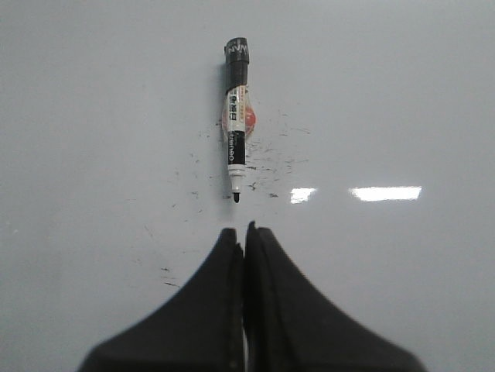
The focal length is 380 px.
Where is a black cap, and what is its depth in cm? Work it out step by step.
Location: (236, 50)
Opposite edges: (235, 38), (238, 85)
Size in pixels = √((238 - 235)² + (85 - 38)²) = 47 px
True size ≈ 4.0 cm
Depth = focal length · true size / size in pixels = 380 · 4.0 / 47 = 32.3 cm
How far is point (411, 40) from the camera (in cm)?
34.4
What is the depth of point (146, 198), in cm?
33.4
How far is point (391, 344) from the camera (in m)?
0.061
